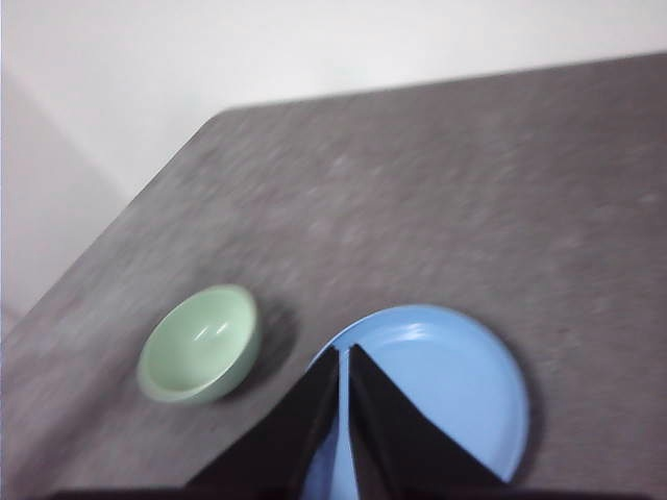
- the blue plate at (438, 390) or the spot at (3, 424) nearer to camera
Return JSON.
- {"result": "blue plate at (438, 390)"}
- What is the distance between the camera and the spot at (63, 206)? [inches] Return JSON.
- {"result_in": 48.9}
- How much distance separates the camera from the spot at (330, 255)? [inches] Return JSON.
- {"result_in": 23.0}
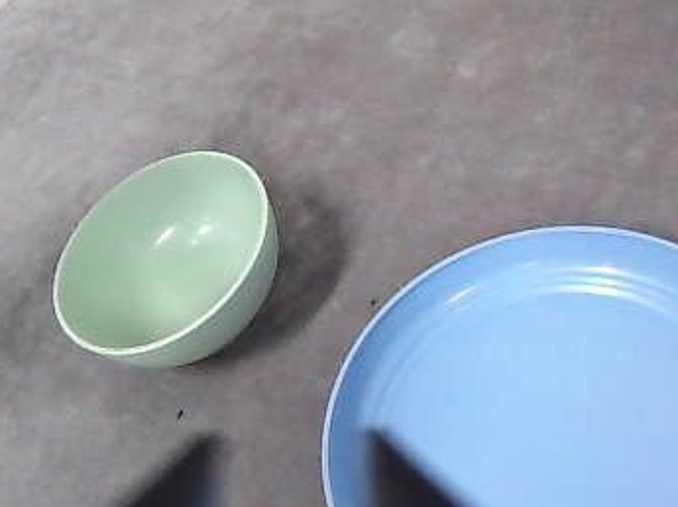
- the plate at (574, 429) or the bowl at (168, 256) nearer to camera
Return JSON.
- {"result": "plate"}
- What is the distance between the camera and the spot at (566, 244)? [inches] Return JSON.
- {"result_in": 16.7}
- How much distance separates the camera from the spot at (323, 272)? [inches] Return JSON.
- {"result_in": 19.5}
